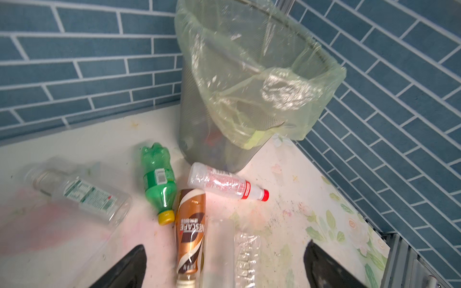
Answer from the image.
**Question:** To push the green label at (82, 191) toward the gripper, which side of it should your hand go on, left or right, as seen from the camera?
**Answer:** Left

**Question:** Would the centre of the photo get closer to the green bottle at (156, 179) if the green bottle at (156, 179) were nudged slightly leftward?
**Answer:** No

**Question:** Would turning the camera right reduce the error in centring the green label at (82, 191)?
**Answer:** No

